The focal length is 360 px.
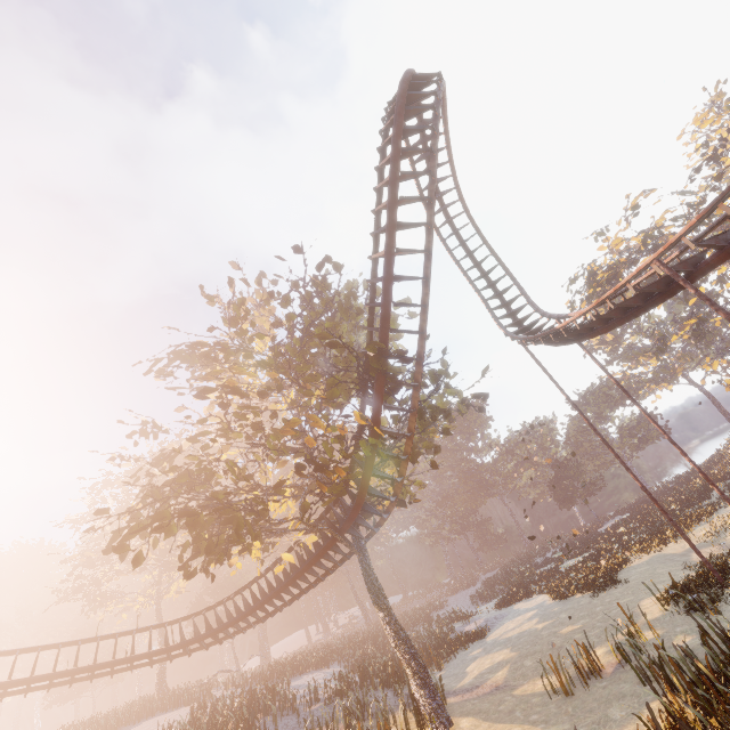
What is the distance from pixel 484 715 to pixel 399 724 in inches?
132

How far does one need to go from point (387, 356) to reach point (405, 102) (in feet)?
30.7

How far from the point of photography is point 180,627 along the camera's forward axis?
22.4 metres

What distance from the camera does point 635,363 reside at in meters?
59.6

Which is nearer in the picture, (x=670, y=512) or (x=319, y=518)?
(x=319, y=518)

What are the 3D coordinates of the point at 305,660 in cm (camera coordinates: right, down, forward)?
(-522, 2580, 3181)

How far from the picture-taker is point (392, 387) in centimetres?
1306

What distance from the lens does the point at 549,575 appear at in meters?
30.6

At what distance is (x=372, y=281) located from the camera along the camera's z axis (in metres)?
13.1

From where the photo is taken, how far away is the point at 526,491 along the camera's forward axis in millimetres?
71625

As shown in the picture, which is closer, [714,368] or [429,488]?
[714,368]

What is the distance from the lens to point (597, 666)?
40.8ft

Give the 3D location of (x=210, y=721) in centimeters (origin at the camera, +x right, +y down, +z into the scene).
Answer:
(-802, 1849, 1894)

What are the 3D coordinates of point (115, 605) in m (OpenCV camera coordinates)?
(-29.04, 27.98, 42.53)

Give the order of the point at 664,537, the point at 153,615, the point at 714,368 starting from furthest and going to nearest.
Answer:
the point at 153,615, the point at 714,368, the point at 664,537

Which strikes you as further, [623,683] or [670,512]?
[670,512]

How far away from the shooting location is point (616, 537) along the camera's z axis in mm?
30172

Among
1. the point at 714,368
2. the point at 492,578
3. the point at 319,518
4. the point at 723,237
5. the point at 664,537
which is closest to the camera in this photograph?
the point at 723,237

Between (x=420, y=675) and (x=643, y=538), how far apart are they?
22206 millimetres

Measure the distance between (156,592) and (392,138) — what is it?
47.4m

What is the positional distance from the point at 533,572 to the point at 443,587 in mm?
41720

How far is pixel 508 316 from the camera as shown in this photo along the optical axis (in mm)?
21859

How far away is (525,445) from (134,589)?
72.0m
